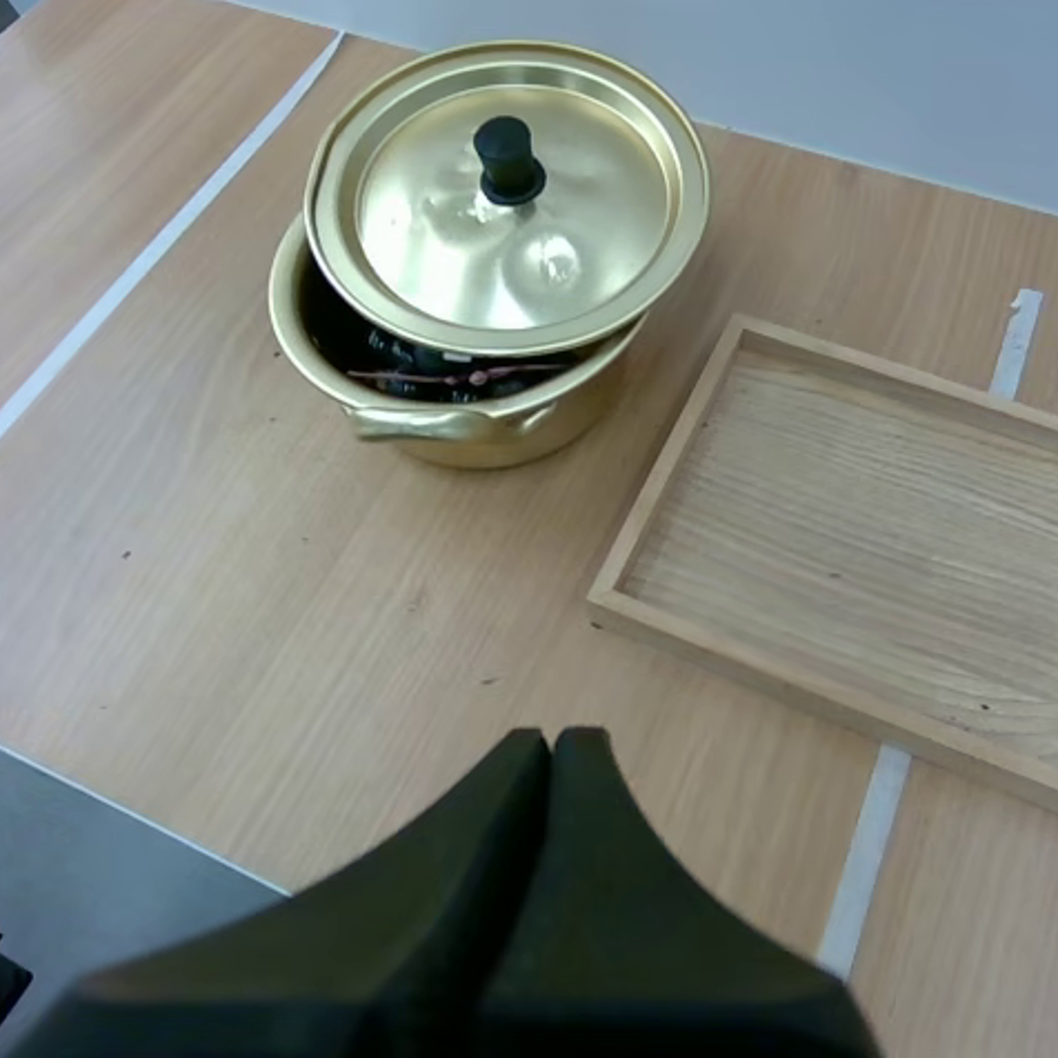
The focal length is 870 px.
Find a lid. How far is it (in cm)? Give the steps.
Position in the image: (510, 192)
Edges: (305, 198), (707, 198)
Size in the image = 707 - 305 = 402 px
Real size: about 16.4 cm
Depth = focal length * real size / size in the image = 870 * 16.4 / 402 = 35.5 cm
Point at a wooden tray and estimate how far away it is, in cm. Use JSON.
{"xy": [1050, 603], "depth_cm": 35.1}
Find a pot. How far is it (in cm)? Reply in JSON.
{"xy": [496, 434], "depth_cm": 33.1}
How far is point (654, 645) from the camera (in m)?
0.35
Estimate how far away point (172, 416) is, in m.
0.42
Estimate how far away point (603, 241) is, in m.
0.35
